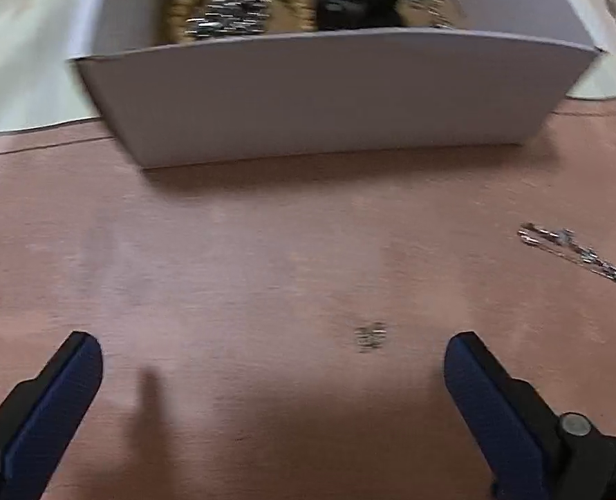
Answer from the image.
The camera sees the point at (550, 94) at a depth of 14.2 centimeters.
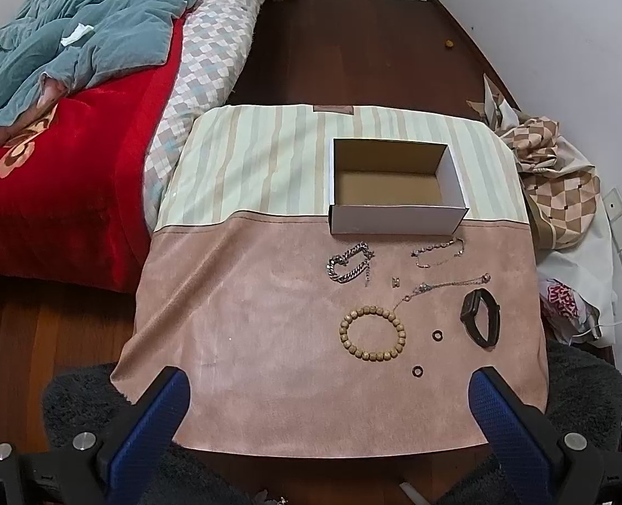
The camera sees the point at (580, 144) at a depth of 82.1 centimeters.
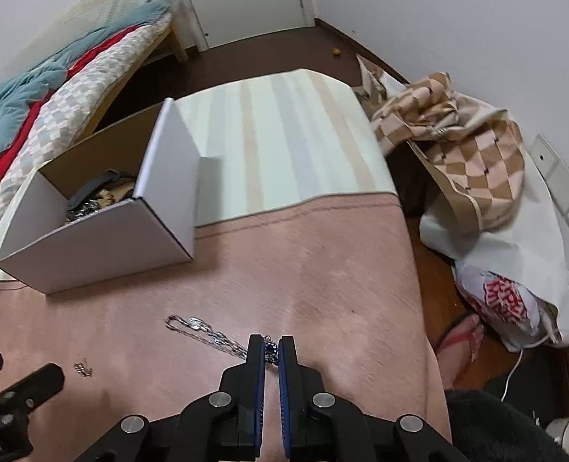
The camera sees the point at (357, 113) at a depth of 26.0 centimeters.
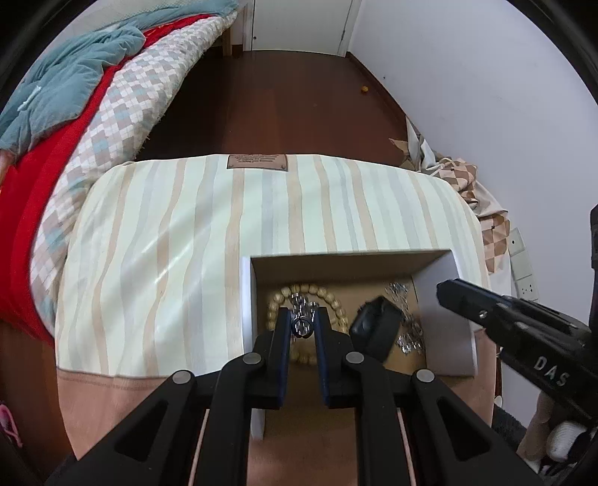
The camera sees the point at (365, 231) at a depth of 25.0 centimeters.
